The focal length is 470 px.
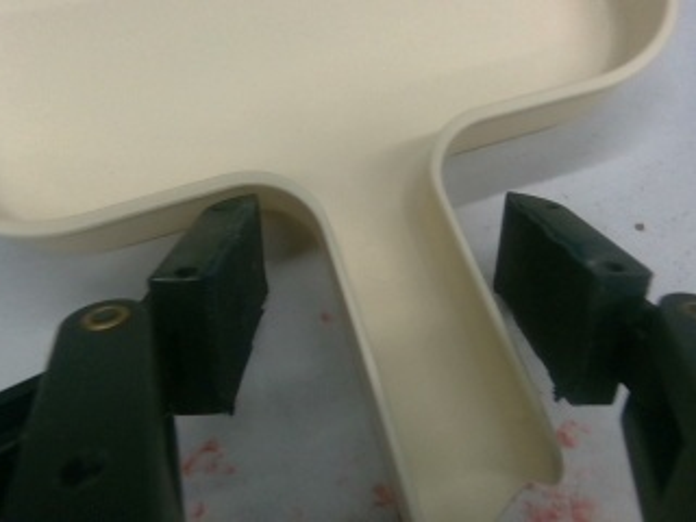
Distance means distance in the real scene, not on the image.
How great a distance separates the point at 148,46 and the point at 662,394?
122mm

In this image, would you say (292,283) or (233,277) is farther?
(292,283)

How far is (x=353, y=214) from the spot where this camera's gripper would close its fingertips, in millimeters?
9

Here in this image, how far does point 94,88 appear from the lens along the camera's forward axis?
109mm

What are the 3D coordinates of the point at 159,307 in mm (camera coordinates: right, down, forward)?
(-26, 6, 66)

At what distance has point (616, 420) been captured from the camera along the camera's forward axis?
97 mm

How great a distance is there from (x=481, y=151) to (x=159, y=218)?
75mm

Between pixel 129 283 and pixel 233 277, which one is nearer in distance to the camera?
pixel 233 277

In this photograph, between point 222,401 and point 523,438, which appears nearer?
point 222,401

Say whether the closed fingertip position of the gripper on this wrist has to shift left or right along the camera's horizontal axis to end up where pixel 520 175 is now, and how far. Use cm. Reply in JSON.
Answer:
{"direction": "right", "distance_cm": 3.5}

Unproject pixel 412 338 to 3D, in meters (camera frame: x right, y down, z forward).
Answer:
(0.013, 0.015, 0.095)

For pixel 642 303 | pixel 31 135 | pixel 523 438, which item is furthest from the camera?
pixel 31 135

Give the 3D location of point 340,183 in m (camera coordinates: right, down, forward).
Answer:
(-0.002, -0.018, 0.112)

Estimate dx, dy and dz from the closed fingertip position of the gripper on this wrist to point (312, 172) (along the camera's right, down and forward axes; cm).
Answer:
(-1.5, -1.6, 0.5)

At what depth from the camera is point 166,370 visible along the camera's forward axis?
0.214 feet

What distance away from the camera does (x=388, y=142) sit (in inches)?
4.52

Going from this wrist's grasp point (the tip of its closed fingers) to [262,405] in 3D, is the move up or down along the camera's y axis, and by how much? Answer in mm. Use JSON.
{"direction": "down", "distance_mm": 34}

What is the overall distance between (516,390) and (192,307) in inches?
2.43

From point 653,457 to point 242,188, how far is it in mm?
77

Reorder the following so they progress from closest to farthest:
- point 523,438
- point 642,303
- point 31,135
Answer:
point 642,303, point 523,438, point 31,135

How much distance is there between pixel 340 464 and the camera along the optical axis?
0.094 meters

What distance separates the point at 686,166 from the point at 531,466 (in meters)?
0.083

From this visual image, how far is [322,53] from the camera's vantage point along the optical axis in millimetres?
121

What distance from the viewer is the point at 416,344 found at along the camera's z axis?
94 mm

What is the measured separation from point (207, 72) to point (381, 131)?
4.3 cm

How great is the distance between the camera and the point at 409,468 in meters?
0.090

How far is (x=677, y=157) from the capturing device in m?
0.116
